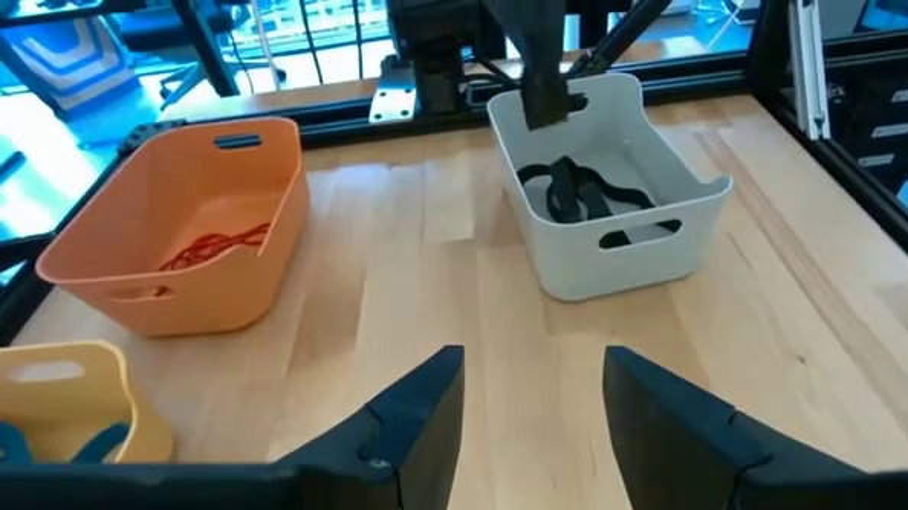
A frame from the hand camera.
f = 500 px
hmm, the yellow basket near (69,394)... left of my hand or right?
I'd say left.

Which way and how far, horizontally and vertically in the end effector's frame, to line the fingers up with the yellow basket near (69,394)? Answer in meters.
Move 0.273 meters to the left and 0.115 meters down.

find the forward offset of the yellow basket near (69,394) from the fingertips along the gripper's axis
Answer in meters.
0.163 meters.

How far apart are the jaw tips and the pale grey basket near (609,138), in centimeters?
approx 41.3 centimeters

